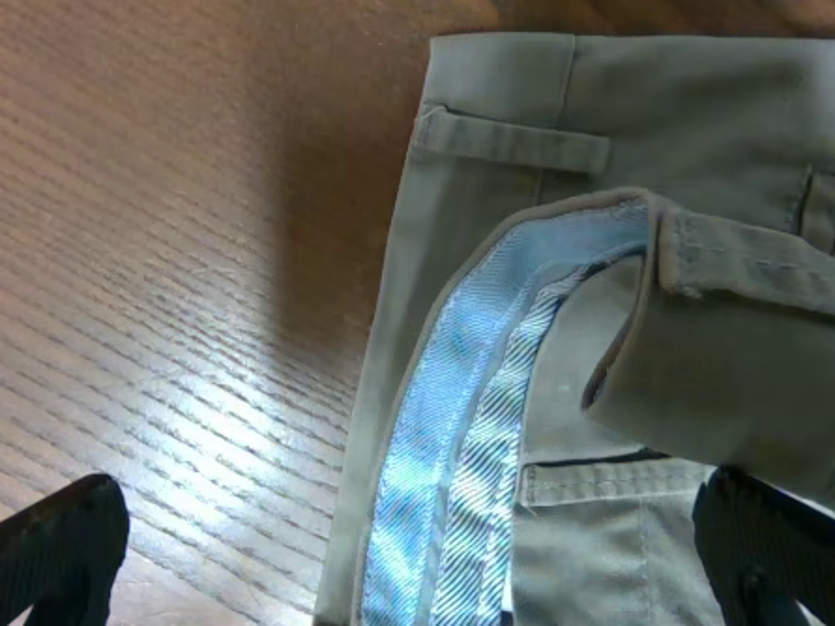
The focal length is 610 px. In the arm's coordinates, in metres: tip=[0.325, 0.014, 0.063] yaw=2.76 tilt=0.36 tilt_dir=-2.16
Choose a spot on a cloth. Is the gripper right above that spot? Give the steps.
Cloth: pixel (747, 338)
Spot straight below the gripper: (387, 383)
Offset right in the image ≈ 0.053 m
Offset up in the image ≈ 0.028 m
Image right, in the arm's axes = (cos(yaw), sin(yaw)) = (cos(2.76), sin(2.76)) = (-0.928, 0.372)
Image up, in the arm's axes = (-sin(yaw), cos(yaw)) = (-0.372, -0.928)
Move = offset right × image right + offset up × image up = 0.053 × (-0.928, 0.372) + 0.028 × (-0.372, -0.928) = (-0.060, -0.006) m
Goal = tip + move = (0.325, 0.014) + (-0.060, -0.006) = (0.265, 0.008) m
Distance to move = √((-0.060)² + (-0.006)²) = 0.060 m
Lined up (within 0.02 m)? 0.060 ≥ 0.02, so no
